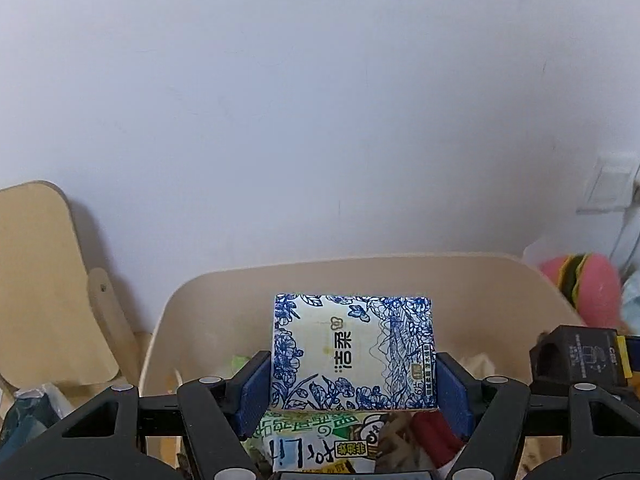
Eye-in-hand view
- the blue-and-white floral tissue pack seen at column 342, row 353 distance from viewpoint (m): 0.13
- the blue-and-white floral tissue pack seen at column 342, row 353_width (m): 0.04
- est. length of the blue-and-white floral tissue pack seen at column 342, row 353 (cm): 6
